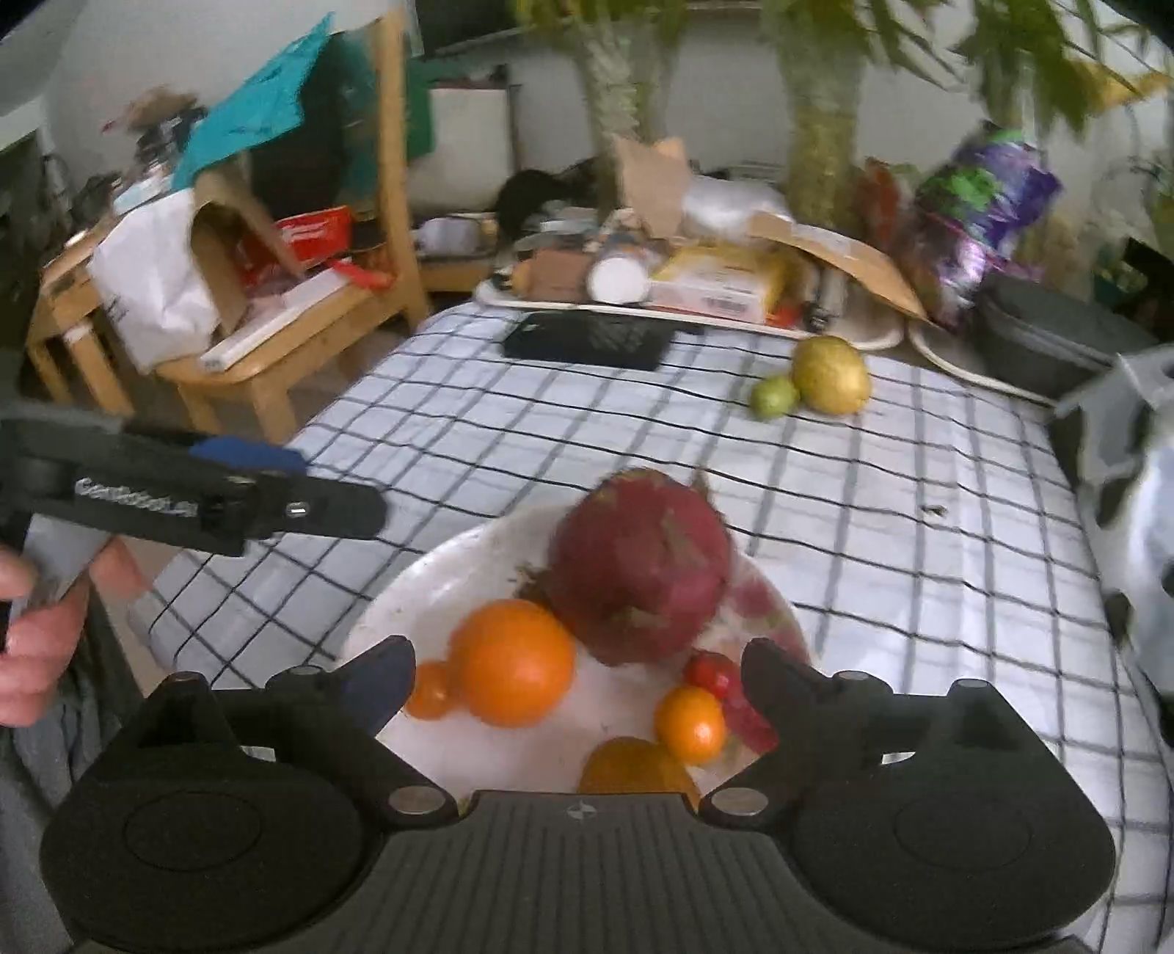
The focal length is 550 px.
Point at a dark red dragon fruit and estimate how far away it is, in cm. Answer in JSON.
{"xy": [643, 562], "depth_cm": 18.9}
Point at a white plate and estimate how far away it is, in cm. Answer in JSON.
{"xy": [412, 588], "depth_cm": 25.4}
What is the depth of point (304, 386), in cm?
82.8
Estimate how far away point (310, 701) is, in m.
0.08
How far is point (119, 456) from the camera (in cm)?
10.1
